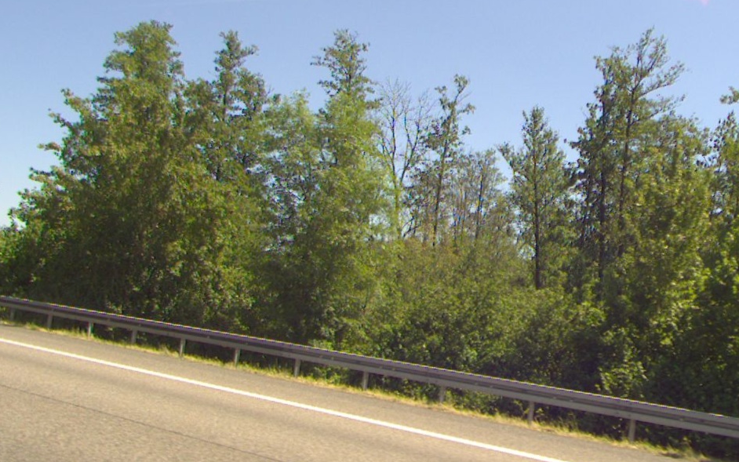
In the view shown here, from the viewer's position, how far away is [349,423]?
11.2 meters

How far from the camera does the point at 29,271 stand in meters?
30.6

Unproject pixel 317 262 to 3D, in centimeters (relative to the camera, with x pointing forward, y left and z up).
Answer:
(2198, 138, -87)

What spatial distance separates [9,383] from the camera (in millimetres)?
11323

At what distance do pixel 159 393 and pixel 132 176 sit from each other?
45.3ft

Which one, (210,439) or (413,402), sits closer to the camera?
(210,439)

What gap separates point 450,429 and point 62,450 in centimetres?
613

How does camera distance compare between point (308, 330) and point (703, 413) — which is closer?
point (703, 413)

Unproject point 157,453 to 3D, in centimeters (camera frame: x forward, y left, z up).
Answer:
(745, 198, -203)

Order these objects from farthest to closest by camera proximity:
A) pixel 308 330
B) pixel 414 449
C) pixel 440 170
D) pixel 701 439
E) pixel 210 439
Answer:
pixel 440 170 → pixel 308 330 → pixel 701 439 → pixel 414 449 → pixel 210 439

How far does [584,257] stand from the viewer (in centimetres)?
4627

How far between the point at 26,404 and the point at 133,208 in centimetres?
1784

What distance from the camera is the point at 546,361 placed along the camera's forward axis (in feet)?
57.1

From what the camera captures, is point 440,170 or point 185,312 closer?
point 185,312

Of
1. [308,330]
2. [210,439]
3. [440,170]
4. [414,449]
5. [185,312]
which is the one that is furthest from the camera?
[440,170]

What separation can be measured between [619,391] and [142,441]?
407 inches

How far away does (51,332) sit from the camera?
2385cm

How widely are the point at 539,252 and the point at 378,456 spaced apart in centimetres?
5140

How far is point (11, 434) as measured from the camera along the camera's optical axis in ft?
25.0

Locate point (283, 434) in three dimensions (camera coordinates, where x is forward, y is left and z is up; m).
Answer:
(9.38, 1.03, -2.37)

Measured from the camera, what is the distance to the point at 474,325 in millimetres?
20215

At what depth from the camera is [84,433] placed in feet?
26.7

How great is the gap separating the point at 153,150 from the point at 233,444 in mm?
17935
